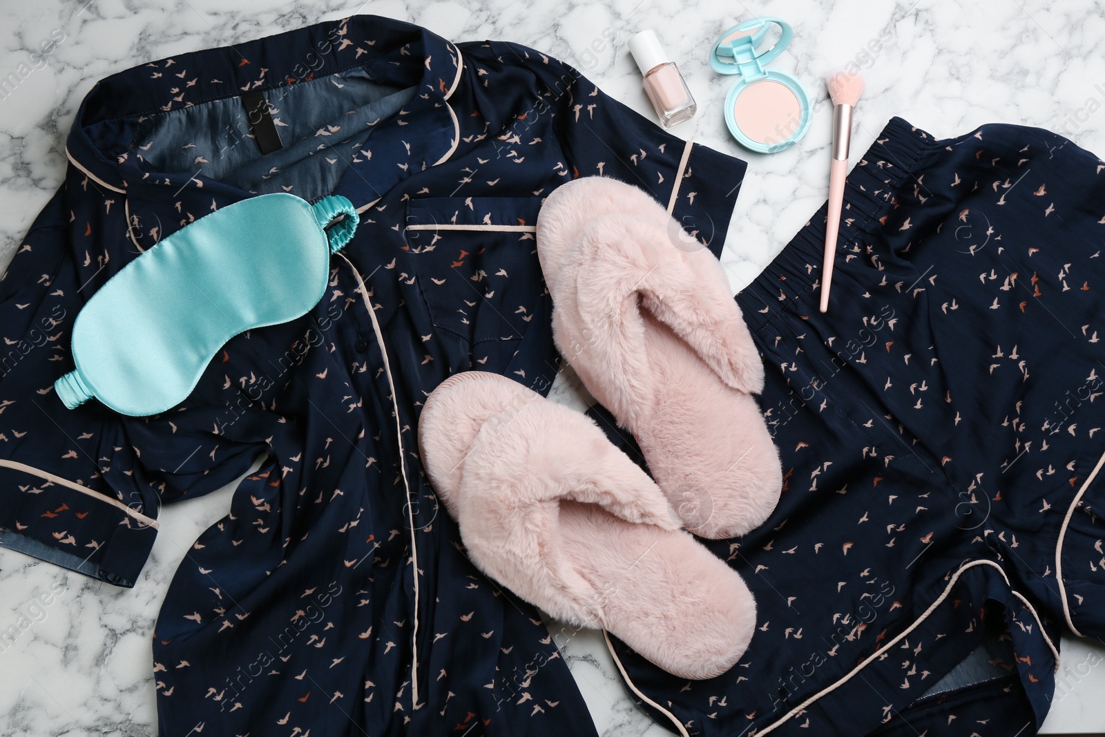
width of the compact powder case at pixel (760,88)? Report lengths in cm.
It's about 5.1 cm across.
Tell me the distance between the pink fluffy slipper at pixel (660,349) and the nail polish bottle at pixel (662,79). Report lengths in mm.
189 mm
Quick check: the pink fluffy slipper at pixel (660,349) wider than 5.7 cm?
yes
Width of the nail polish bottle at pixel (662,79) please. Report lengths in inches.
Approximately 1.0 in.
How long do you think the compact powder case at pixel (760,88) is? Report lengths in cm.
Around 9.4 cm, longest side.
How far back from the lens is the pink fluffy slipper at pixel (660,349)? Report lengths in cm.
59.6 cm.
